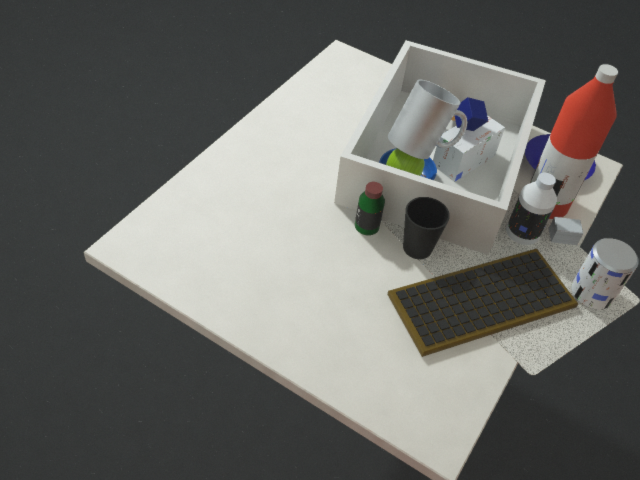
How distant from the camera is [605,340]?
2251 mm

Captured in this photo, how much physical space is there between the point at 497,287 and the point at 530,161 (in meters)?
0.347

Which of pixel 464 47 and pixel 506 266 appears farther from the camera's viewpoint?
pixel 464 47

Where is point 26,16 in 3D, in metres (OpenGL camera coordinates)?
(-1.334, 1.016, -3.169)

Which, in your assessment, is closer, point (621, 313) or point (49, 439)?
point (621, 313)

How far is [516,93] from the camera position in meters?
1.452

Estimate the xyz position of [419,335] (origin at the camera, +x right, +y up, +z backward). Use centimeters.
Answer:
(16.0, -15.4, -112.2)

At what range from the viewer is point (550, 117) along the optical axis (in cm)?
298.4

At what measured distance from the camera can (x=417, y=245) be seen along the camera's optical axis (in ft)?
3.968

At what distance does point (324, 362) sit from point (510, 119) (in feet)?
2.395

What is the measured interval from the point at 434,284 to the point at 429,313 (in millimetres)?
62

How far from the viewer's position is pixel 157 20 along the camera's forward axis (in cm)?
322.9

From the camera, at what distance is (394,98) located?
59.12 inches

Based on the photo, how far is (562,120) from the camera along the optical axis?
3.926 feet

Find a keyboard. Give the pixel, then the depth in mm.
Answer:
(480, 301), 1172 mm

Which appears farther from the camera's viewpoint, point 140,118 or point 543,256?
point 140,118

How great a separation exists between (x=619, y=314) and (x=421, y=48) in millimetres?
664

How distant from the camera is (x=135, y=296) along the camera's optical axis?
2.221 metres
